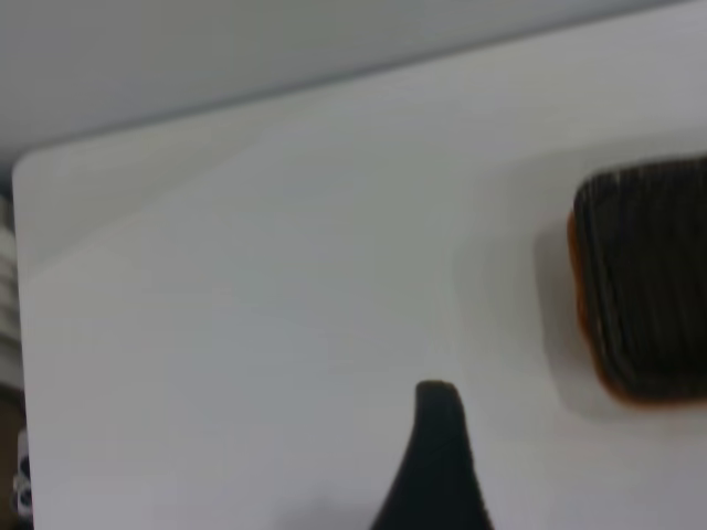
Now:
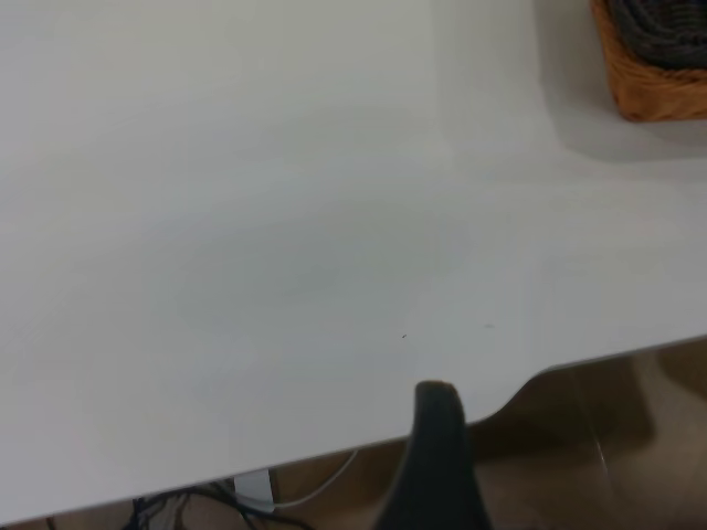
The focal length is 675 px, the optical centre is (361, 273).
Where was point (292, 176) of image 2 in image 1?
[345, 442]
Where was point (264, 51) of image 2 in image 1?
[316, 329]
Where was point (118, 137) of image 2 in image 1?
[205, 412]
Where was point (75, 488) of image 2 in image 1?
out of view
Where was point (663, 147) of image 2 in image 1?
[644, 409]
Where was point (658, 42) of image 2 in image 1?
[630, 388]
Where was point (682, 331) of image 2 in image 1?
out of view
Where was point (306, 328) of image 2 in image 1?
out of view
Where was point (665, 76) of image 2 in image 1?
[637, 403]
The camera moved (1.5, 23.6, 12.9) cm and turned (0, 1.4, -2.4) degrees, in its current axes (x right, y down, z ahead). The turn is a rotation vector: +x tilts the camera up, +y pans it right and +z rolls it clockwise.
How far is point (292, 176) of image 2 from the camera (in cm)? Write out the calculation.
Same point in image 1: (345, 442)
Lens distortion: small
Without the rotation = (345, 442) rotated by (0, -1.4, 2.4) degrees = (321, 441)
Disparity in y = 441 - 176 = 265 px
Pixels from centre = 441 - 273 = 168 px
Depth = (focal length * move down - pixels from centre * move ahead) / disparity = (675 * 23.6 - 168 * 12.9) / 265 = (15930 - 2167.2) / 265 = 13762.8 / 265 = 51.9 cm
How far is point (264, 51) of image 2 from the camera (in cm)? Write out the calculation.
Same point in image 1: (316, 329)
Lens distortion: small
Without the rotation = (316, 329) rotated by (0, -1.4, 2.4) degrees = (297, 327)
Disparity in y = 327 - 51 = 276 px
Pixels from centre = 327 - 273 = 54 px
Depth = (focal length * move down - pixels from centre * move ahead) / disparity = (675 * 23.6 - 54 * 12.9) / 276 = (15930 - 696.6) / 276 = 15233.4 / 276 = 55.2 cm
